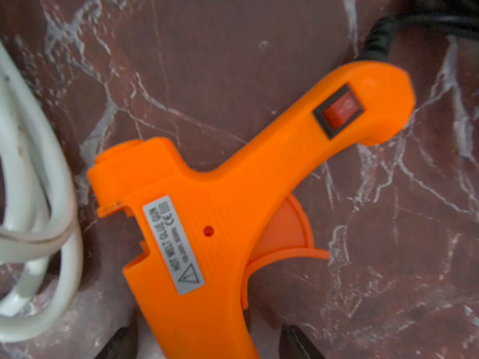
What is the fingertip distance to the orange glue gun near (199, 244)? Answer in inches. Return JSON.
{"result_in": 1.6}
